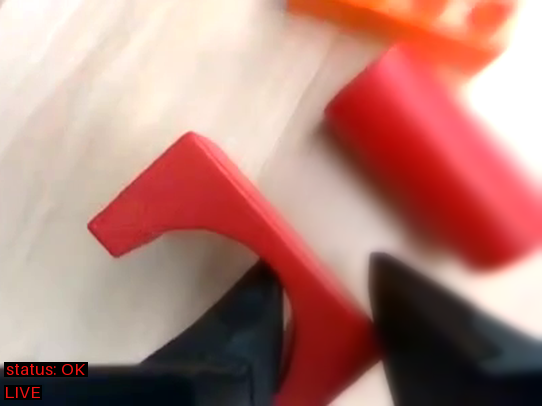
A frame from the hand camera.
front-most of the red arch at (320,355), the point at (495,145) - the red arch at (320,355)
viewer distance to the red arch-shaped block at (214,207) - 3.4 inches
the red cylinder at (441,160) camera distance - 4.2 inches
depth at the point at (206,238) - 5.0 inches
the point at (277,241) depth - 3.4 inches
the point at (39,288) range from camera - 4.9 inches
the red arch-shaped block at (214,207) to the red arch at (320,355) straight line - 1.5 inches
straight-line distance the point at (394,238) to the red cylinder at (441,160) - 1.2 inches
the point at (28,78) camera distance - 5.1 inches
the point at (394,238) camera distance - 5.1 inches
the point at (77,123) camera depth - 5.0 inches
